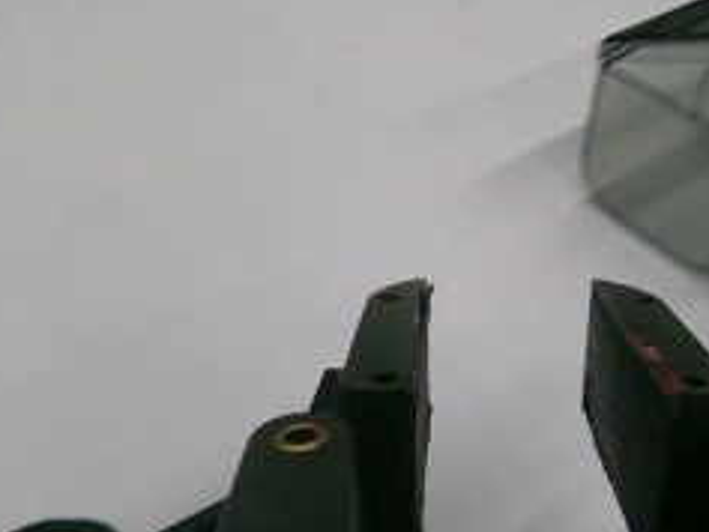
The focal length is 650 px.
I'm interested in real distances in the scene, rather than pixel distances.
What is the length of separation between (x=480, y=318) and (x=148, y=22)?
211 millimetres

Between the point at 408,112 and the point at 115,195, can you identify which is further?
the point at 408,112

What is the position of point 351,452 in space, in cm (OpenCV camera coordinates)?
(0.0, 2.0, 6.7)

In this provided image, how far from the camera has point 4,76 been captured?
0.890ft

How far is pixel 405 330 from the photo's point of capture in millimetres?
87

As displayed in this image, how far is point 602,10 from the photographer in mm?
298

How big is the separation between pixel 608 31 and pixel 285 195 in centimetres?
17.4

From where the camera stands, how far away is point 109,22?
0.30 metres

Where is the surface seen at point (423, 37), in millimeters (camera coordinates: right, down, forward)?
(31, -99, 284)

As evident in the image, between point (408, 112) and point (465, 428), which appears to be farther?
point (408, 112)

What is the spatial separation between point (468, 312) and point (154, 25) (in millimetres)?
204

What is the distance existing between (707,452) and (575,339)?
0.10 m

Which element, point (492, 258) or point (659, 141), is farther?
point (492, 258)

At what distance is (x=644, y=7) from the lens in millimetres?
301

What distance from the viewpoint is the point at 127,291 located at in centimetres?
18.8

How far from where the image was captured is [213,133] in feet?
0.79

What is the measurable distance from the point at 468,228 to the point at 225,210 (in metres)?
0.07

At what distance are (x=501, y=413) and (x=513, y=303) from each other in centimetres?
3.6

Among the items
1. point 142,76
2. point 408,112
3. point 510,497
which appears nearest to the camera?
point 510,497

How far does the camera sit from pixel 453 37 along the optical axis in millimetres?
284

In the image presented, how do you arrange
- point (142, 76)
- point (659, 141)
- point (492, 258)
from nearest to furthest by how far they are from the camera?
point (659, 141) < point (492, 258) < point (142, 76)

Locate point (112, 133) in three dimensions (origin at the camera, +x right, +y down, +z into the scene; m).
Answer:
(-0.083, -0.046, 0.242)

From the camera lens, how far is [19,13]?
308 millimetres
